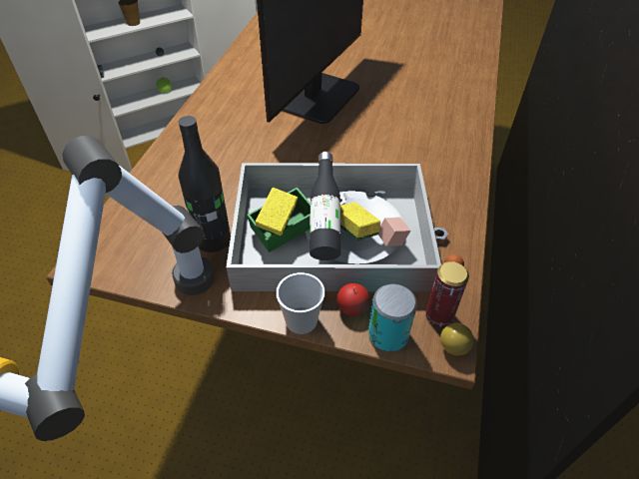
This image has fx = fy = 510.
Please report the distance between the lens and the block at 393,232. Measure in centimetres. Just the number. 101.5
Please report the distance between the lens and the can at 446,293. Measure in centimetres. Just the number. 87.5
Please report the distance between the lens and the bottle at 324,213. Measure in centimetres. Just the number. 98.6
Please report the distance between the lens and point 335,158. Measure in centimetres. Just the number. 128.0
